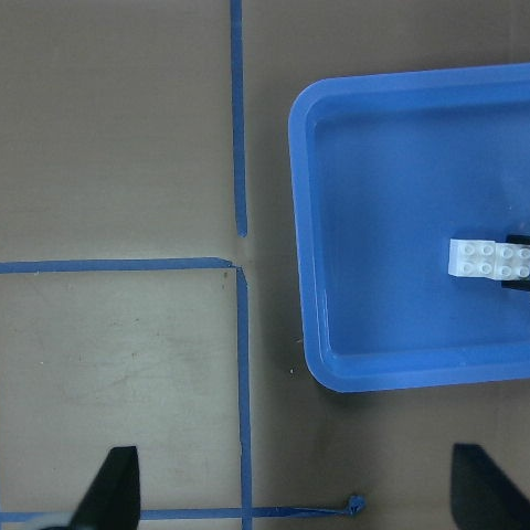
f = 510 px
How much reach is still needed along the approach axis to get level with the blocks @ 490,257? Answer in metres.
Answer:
0.288
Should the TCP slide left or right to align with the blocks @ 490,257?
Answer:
right
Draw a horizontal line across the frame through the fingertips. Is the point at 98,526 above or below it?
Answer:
below
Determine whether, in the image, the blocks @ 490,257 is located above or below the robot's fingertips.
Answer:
above
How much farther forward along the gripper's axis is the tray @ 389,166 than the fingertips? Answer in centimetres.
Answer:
30.8
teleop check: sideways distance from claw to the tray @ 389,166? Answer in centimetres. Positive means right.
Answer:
+10.4
